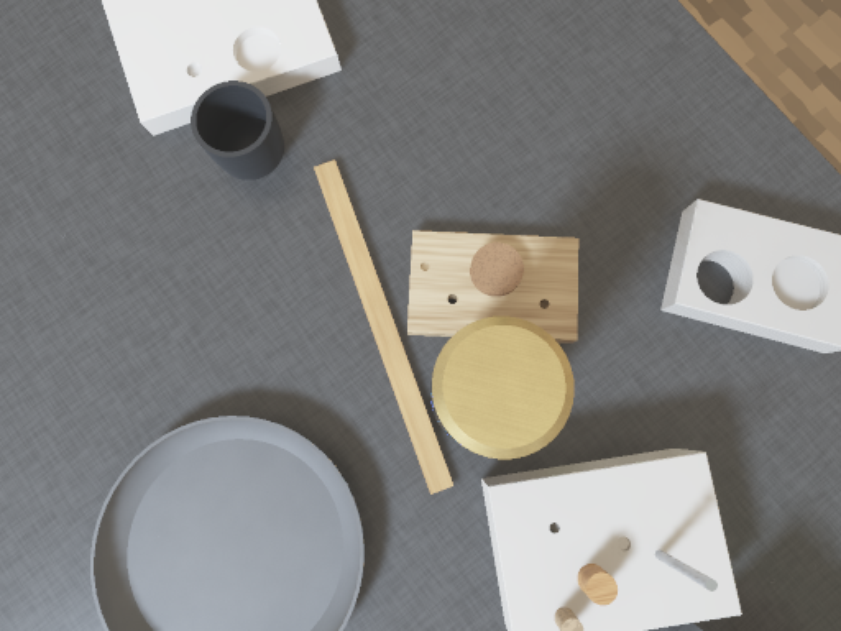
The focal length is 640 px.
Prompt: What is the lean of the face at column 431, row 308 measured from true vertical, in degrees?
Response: 90

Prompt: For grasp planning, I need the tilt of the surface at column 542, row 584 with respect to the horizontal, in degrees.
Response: 0

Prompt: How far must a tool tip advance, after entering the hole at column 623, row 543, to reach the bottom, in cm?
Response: 0.3

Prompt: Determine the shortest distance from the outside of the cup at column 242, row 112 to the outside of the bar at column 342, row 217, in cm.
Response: 2.1

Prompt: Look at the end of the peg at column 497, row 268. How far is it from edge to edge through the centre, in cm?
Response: 3.0

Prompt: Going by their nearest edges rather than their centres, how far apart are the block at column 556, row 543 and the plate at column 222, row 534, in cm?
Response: 6.8

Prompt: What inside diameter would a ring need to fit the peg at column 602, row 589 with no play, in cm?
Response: 1.4

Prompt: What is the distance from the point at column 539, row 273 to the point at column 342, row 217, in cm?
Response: 12.0

